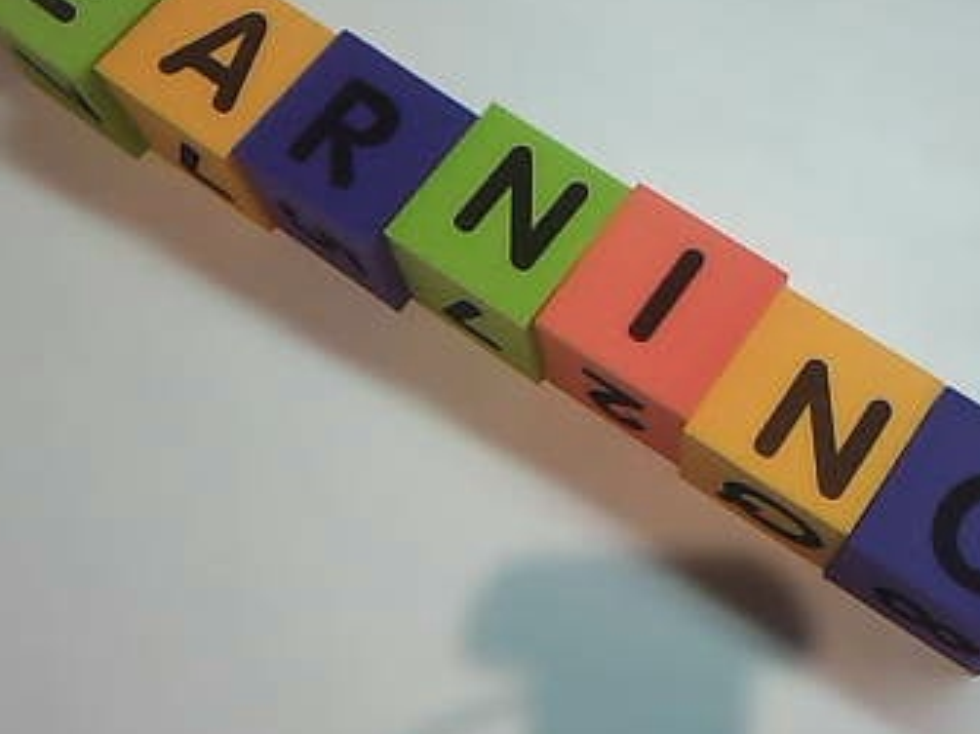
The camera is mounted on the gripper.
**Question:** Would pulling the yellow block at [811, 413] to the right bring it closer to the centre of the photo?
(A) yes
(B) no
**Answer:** B

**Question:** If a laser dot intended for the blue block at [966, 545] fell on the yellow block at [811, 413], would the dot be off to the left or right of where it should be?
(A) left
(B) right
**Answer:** A

